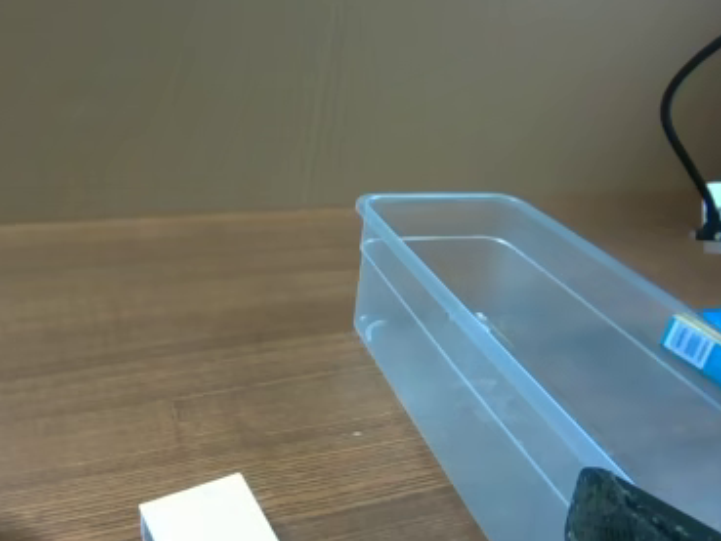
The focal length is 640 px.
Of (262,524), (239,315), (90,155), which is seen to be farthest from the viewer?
(90,155)

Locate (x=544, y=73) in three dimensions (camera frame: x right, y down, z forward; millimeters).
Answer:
(191, -209, 706)

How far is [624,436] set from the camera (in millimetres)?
407

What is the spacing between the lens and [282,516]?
0.312 meters

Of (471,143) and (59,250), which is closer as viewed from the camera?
(59,250)

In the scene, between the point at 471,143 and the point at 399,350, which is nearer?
the point at 399,350

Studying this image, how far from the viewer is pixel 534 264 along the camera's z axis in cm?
46.8

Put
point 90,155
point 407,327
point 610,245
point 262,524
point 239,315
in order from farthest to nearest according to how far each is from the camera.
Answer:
point 610,245
point 90,155
point 239,315
point 407,327
point 262,524

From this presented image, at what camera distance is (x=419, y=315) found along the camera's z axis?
1.236ft

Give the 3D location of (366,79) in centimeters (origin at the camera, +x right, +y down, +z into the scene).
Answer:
(0.4, -18.4, 62.0)

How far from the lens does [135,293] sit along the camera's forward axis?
1.541 feet

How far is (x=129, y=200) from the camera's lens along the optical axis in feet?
1.886

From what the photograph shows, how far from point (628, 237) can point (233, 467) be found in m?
0.545

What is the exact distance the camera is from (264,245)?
0.580 m

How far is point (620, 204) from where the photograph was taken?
0.816 meters

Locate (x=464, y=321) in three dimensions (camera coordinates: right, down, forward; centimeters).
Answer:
(5.0, 2.5, 32.4)

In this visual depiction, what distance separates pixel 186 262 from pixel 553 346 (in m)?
0.293

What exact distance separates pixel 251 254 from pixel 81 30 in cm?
23.3

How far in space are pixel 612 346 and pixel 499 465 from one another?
0.445ft

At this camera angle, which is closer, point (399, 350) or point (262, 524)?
point (262, 524)

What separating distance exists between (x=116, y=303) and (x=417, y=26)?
38.2 centimetres

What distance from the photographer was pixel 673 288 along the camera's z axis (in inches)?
24.63

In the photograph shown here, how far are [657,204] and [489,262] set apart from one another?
43.4 cm
